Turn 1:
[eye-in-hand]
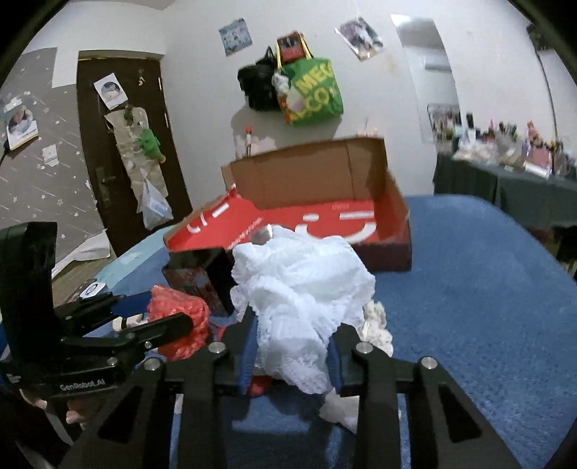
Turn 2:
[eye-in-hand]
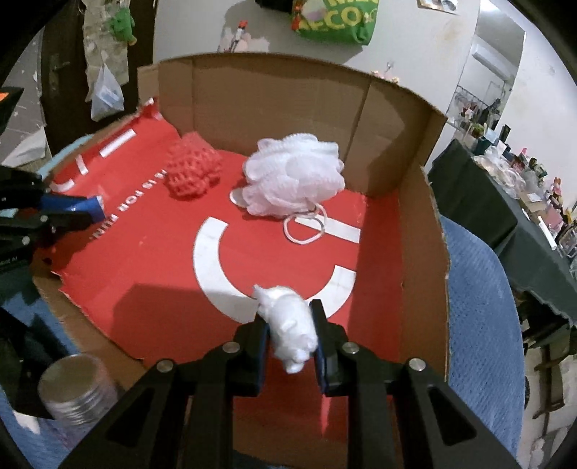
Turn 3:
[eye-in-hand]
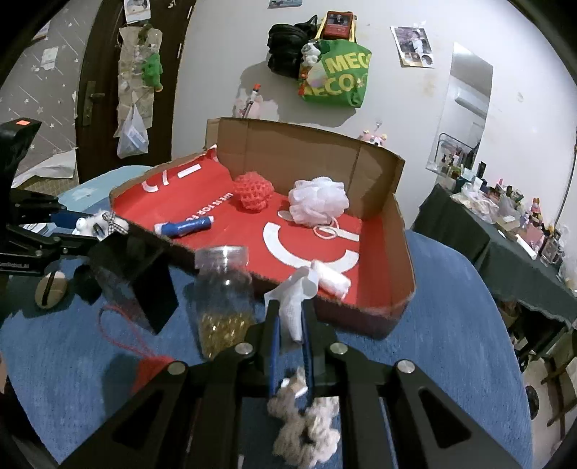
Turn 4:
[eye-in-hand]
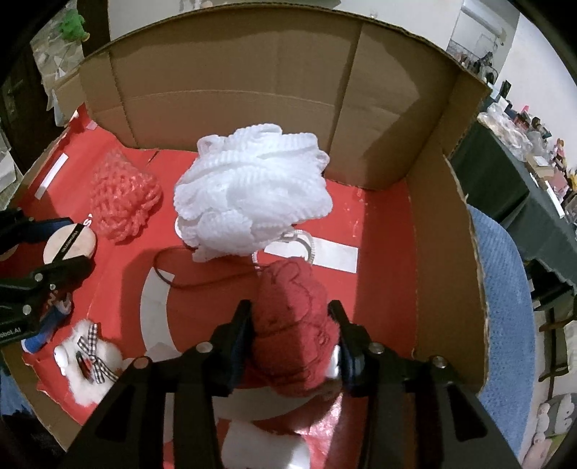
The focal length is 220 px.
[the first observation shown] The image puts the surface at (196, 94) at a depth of one hundred twenty-three centimetres.
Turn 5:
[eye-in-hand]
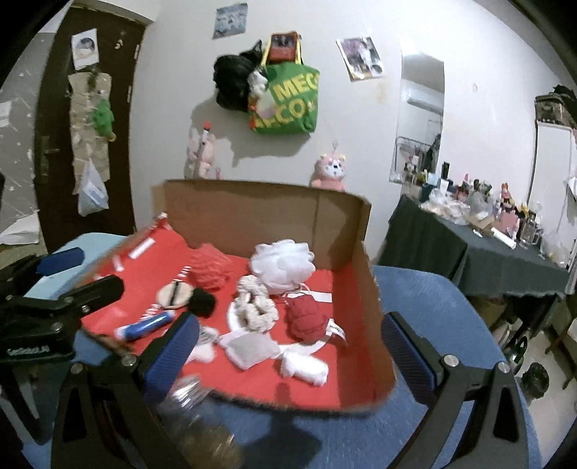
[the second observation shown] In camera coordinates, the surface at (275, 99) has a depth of twenty centimetres.
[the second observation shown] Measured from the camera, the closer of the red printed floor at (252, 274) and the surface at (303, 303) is the surface at (303, 303).
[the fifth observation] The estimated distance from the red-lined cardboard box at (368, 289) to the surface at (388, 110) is one hundred sixteen centimetres.
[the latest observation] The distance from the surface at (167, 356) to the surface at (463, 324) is forty centimetres.
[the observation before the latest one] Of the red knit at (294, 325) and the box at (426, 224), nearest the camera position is the red knit.
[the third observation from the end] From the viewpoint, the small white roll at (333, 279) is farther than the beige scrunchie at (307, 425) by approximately eleven centimetres.
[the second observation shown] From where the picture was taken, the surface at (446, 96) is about sixty-four centimetres away.
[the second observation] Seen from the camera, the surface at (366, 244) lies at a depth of twenty centimetres.
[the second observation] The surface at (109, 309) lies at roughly twelve centimetres from the camera.
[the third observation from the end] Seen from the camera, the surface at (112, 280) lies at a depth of twelve centimetres.
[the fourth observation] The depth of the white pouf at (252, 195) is nine centimetres.
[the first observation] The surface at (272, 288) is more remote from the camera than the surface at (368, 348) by three centimetres.
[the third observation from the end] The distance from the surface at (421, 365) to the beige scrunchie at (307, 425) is thirteen centimetres.
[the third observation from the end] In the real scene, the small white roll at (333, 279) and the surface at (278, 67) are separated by one hundred seventeen centimetres, point to point.
